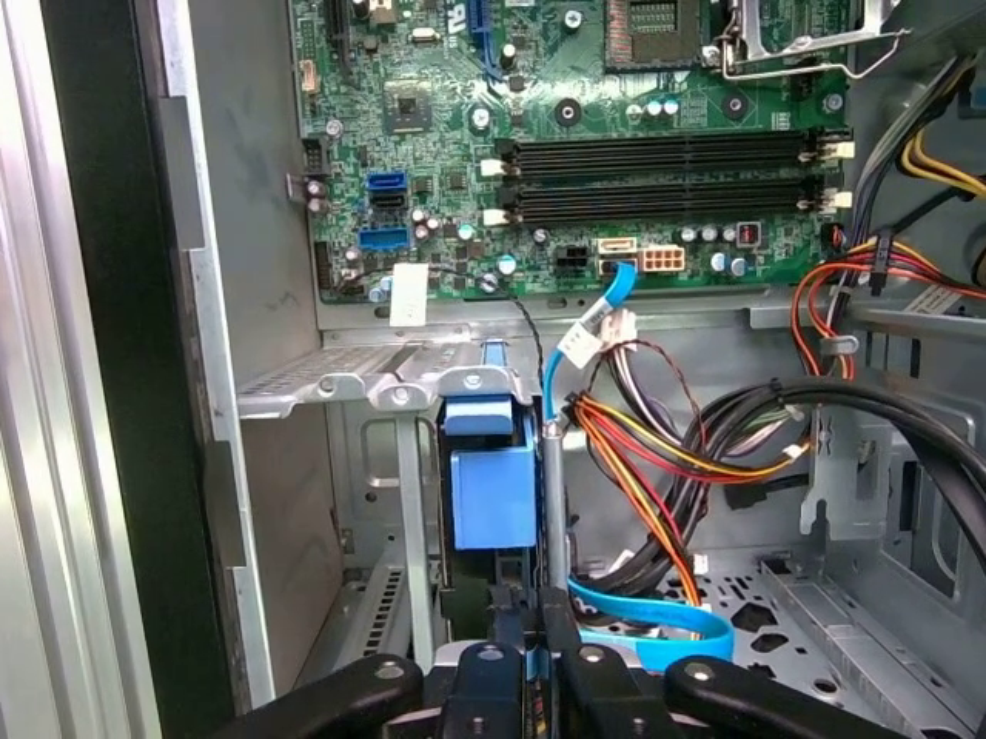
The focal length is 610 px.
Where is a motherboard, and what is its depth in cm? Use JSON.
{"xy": [518, 145], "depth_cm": 26.9}
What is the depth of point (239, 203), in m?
0.21
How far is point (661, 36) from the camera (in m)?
0.27
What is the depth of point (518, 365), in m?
0.30
